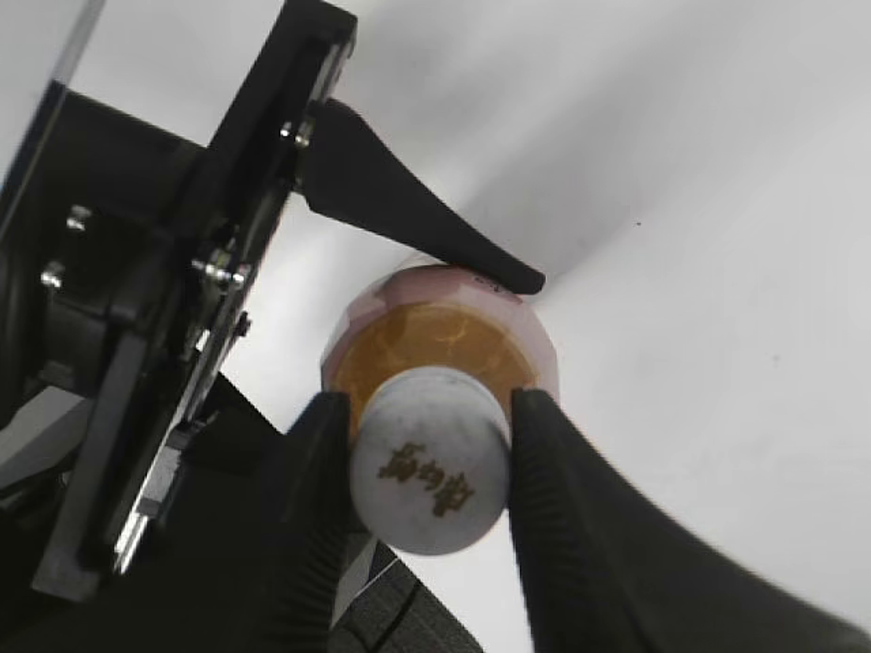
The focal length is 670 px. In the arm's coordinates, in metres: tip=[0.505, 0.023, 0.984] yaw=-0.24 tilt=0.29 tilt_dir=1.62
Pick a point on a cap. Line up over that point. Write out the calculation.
Cap: pixel (429, 460)
Going straight down, the gripper lands at: (432, 441)
Gap right in the image ≈ -0.001 m
Gap up in the image ≈ -0.001 m
Image right, in the arm's axes = (cos(yaw), sin(yaw)) = (cos(-0.24), sin(-0.24)) = (0.971, -0.238)
Image up, in the arm's axes = (-sin(yaw), cos(yaw)) = (0.238, 0.971)
Move = gap right · image right + gap up · image up = -0.001 · (0.971, -0.238) + (-0.001) · (0.238, 0.971) = (-0.001, -0.001) m
New position = tip + move = (0.505, 0.023) + (-0.001, -0.001) = (0.504, 0.022) m
Distance to move = √((-0.001)² + (-0.001)²) = 0.001 m
Lined up already (within 0.02 m)? 0.001 < 0.02, so yes
